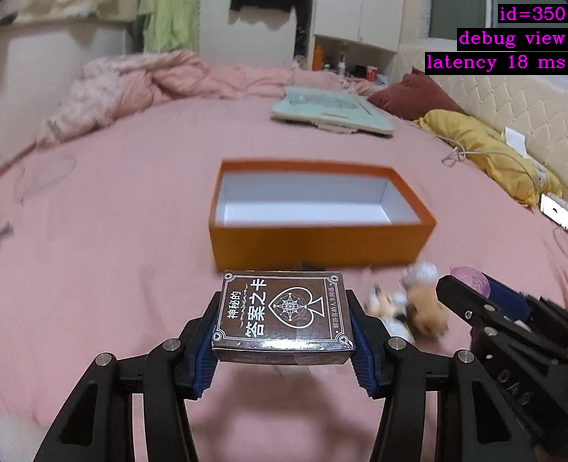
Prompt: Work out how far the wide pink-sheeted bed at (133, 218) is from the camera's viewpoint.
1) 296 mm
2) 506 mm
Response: 1

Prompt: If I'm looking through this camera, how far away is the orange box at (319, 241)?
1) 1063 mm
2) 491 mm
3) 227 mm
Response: 3

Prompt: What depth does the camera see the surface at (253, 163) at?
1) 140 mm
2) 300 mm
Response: 2

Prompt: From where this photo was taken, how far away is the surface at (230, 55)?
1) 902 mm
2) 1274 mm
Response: 2

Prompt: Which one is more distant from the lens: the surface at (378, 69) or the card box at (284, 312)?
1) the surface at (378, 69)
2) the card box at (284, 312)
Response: 1

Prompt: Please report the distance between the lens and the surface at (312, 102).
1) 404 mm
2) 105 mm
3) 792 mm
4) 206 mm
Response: 3

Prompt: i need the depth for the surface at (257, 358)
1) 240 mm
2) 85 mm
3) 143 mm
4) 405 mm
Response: 2

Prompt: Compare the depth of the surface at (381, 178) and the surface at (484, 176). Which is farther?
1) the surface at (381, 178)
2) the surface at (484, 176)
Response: 2

